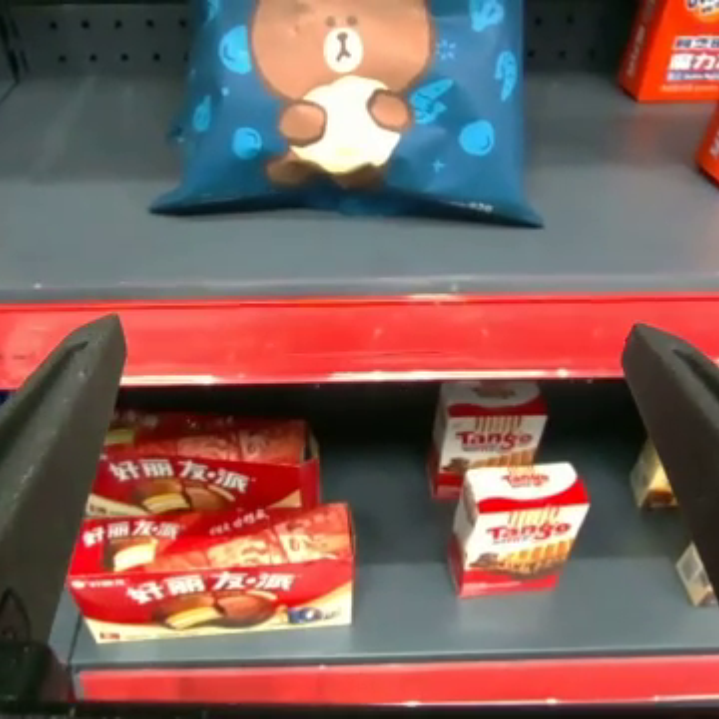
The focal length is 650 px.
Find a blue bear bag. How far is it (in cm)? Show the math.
Position in the image: (350, 116)
Opposite edges: (182, 112), (522, 112)
Apparent span = 522 - 182 = 340 px
True span ≈ 17.6 cm
Depth = focal length · true span / apparent span = 650 · 17.6 / 340 = 33.6 cm
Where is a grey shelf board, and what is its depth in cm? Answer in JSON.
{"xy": [26, 228], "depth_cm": 35.0}
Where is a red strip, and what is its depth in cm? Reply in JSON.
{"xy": [652, 678], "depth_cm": 60.0}
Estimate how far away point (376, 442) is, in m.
0.756
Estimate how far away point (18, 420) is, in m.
0.093
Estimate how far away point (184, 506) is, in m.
0.661
